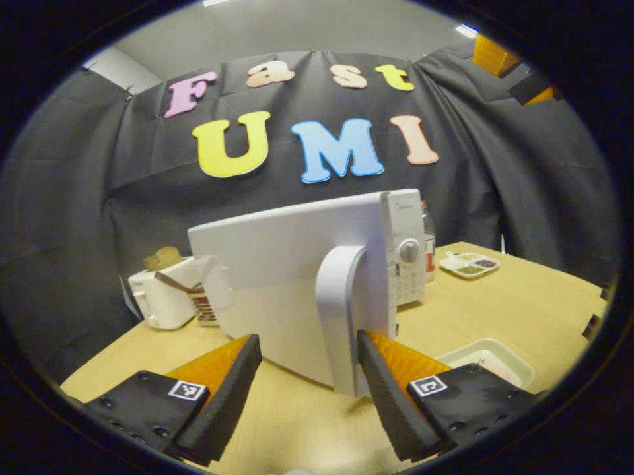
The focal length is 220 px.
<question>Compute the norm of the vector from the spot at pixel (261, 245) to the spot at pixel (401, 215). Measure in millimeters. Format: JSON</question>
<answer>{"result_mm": 276}</answer>
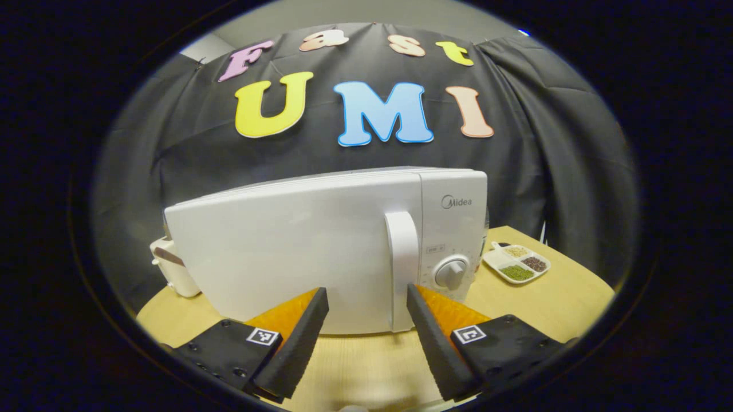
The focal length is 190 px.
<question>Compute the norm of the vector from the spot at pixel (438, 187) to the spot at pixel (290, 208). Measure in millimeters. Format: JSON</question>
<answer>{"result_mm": 135}</answer>
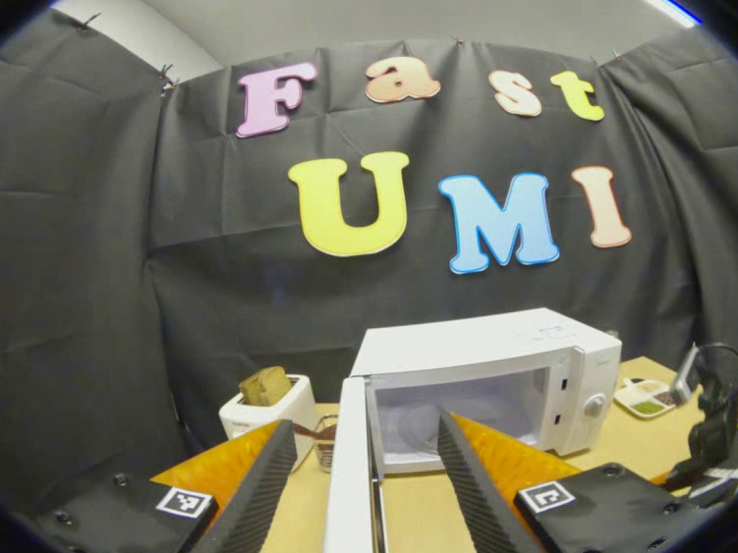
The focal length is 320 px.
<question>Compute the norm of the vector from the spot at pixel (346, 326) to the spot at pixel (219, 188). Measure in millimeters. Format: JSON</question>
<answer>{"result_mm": 608}</answer>
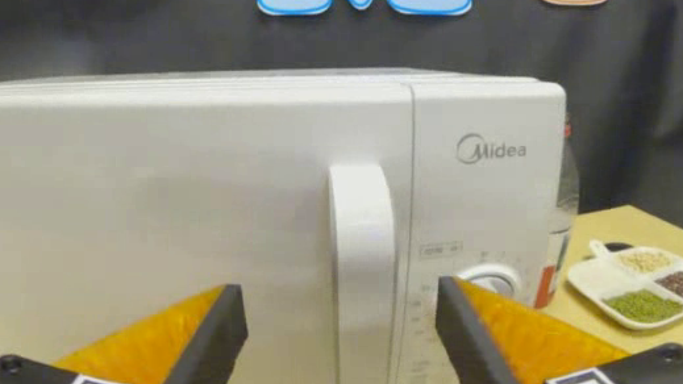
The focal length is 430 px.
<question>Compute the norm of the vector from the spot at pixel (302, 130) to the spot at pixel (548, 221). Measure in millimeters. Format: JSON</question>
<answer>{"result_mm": 132}</answer>
